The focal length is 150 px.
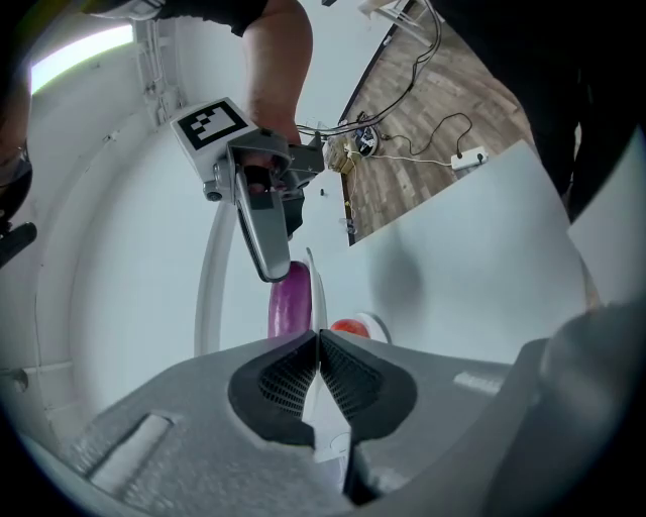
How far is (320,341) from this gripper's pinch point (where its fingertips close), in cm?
1.6

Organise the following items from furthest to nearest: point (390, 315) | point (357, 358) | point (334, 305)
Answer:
point (334, 305) → point (390, 315) → point (357, 358)

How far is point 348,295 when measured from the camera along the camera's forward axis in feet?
1.279

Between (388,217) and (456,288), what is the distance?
123.4cm

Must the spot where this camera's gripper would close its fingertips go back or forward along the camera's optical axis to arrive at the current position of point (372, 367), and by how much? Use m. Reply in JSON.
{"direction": "back", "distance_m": 0.053}

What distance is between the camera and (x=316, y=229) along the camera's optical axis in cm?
160.7

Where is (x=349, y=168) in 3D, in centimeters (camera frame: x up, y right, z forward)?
(120.0, 38.7, 193.2)

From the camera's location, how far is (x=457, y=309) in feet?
0.467

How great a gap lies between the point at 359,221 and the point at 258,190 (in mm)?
1631

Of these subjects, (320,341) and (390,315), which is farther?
(390,315)

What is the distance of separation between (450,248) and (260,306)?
1.305 metres

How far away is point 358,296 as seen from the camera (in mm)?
345

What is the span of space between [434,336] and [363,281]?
187 mm

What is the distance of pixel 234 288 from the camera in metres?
1.161

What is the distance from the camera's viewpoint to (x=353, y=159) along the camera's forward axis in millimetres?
1800

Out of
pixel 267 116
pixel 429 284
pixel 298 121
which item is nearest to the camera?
pixel 267 116

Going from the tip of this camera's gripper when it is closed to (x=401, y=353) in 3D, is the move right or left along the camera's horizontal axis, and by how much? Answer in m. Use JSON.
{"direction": "right", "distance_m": 0.032}

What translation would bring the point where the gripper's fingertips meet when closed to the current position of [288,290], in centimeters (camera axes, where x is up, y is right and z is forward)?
(1.7, -4.2, 4.1)

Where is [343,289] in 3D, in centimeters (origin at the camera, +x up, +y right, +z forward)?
(-9.8, 6.1, 41.8)

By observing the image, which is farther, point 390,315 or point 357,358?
point 390,315

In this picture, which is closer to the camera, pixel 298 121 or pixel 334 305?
pixel 334 305

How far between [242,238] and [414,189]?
59.21 inches

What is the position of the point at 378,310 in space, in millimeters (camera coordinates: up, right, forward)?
(-111, 111, 280)

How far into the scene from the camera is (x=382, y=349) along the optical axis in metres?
0.072

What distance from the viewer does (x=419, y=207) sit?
0.680 ft

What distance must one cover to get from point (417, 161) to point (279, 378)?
55.09 inches

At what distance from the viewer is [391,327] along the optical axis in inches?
9.52
